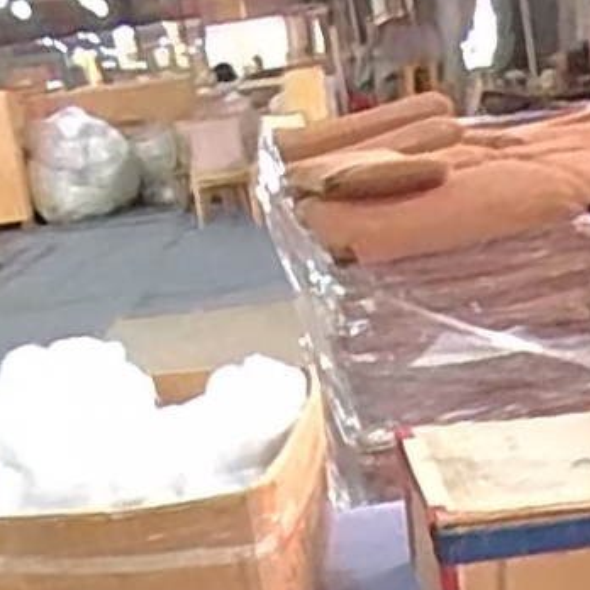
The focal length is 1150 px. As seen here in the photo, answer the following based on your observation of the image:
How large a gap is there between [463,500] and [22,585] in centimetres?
33.8

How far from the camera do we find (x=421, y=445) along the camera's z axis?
100.0 cm

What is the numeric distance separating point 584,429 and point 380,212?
3.282ft

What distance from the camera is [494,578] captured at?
0.835 meters

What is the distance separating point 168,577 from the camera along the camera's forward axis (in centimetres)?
76.1

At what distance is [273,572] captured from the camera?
77.5cm

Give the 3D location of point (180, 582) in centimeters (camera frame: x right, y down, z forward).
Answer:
(-7.7, 19.4, 76.3)

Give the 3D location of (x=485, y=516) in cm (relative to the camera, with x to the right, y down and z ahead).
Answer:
(13.9, 16.2, 84.0)

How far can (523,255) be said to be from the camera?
1.948 m

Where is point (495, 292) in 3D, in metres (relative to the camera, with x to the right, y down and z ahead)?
(0.334, -0.002, 1.953)

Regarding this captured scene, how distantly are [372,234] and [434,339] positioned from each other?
0.678ft

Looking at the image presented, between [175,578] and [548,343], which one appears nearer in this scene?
[175,578]

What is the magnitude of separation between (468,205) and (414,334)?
232 mm

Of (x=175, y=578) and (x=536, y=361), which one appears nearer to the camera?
(x=175, y=578)

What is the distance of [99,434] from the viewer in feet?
3.035

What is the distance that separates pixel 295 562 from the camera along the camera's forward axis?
2.656 feet

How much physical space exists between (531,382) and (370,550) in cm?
100.1

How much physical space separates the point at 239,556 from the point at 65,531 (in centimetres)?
11.7

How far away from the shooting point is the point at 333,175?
2.101 meters

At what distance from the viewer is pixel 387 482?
2036mm
